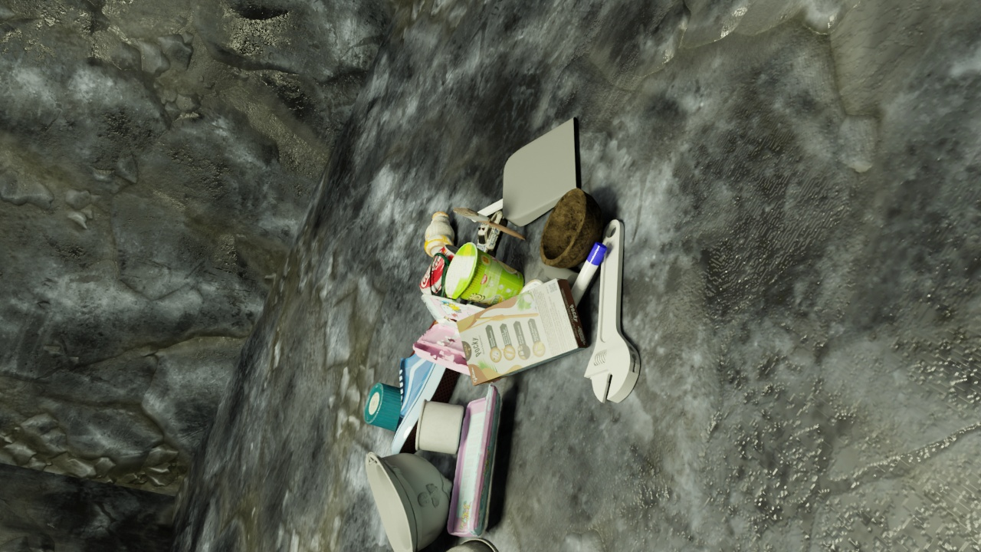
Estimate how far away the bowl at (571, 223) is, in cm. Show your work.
Edges: (571, 189), (571, 268)
Physical span ≈ 11.7 cm
Span in the image = 268 − 189 = 79 px
Focal length ≈ 700 px
Depth = focal length × physical span / span in the image = 700 × 11.7 / 79 = 103.7 cm
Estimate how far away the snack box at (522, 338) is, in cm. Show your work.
Edges: (464, 352), (576, 310)
Physical span ≈ 17.5 cm
Span in the image = √((576 − 464)² + (352 − 310)²) = 120 px
Depth = focal length × physical span / span in the image = 700 × 17.5 / 120 = 102.1 cm
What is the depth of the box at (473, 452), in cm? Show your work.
Edges: (489, 384), (467, 537)
Physical span ≈ 23.4 cm
Span in the image = √((489 − 467)² + (537 − 384)²) = 155 px
Depth = focal length × physical span / span in the image = 700 × 23.4 / 155 = 105.7 cm
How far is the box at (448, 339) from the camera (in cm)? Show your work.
Edges: (453, 301), (438, 364)
Physical span ≈ 10.5 cm
Span in the image = √((453 − 438)² + (364 − 301)²) = 65 px
Depth = focal length × physical span / span in the image = 700 × 10.5 / 65 = 113.1 cm
